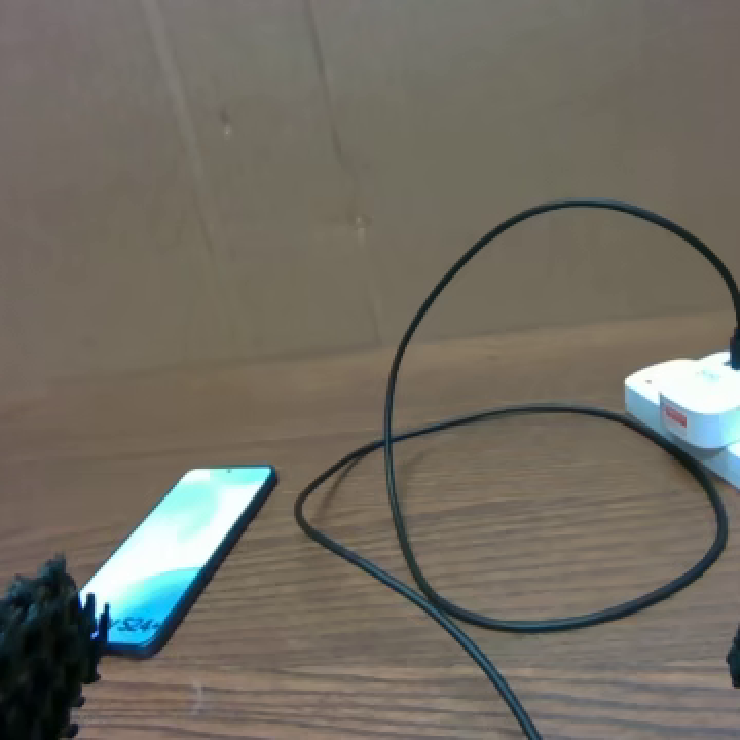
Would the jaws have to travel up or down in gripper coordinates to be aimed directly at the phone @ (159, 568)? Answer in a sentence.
Shift down.

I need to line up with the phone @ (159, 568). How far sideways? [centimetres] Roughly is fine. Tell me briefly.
Should be 16 centimeters left.

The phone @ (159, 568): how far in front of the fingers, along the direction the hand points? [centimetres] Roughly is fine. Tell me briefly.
About 23 centimeters, forward only.

